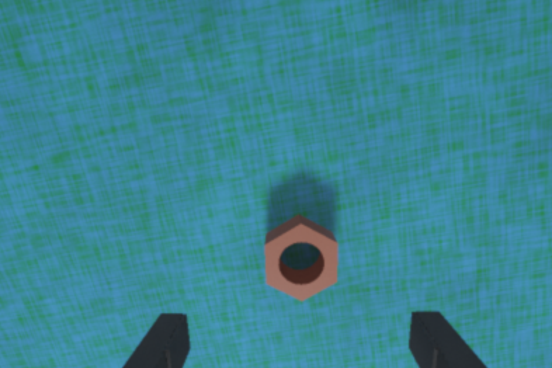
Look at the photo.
Compared with the fingertips, the nut sits off to the side by 0.007 meters right.
Measured from the fingertips, the point at (x=385, y=132) is 0.121 meters away.
In my own camera frame, to point at the point at (x=424, y=94) I have to go up.
The point at (x=424, y=94) is positioned to the gripper's right.
